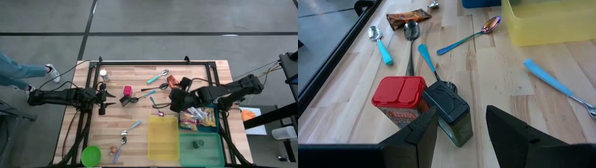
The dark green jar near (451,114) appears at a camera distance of 15.7 cm.
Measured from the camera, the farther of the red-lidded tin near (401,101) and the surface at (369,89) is the surface at (369,89).
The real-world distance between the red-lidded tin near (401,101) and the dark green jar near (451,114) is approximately 6.5 cm.
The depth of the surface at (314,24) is 288.7 cm.
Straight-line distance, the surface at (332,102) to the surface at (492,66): 33.7 cm.
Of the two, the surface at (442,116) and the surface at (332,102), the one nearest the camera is the surface at (442,116).
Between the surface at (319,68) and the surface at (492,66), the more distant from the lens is the surface at (319,68).
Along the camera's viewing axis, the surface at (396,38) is 42.2 cm out.
